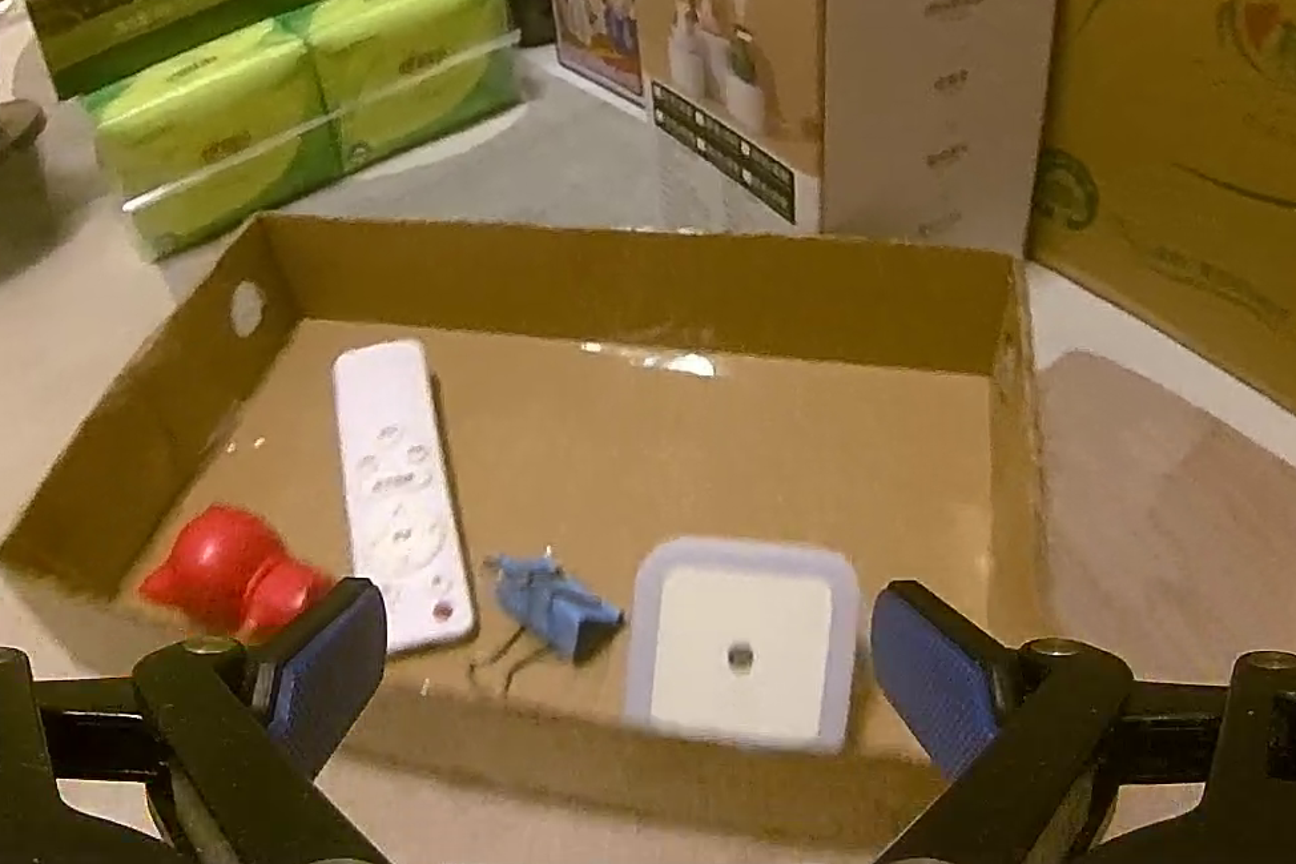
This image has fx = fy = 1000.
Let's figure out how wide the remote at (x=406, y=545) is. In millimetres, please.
40 mm
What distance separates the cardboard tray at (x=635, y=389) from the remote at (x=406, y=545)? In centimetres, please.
11.9 cm
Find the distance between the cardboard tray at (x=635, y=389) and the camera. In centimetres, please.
41.1 cm
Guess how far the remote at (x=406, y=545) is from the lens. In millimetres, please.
343 mm
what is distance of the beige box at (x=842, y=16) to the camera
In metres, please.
0.320 m
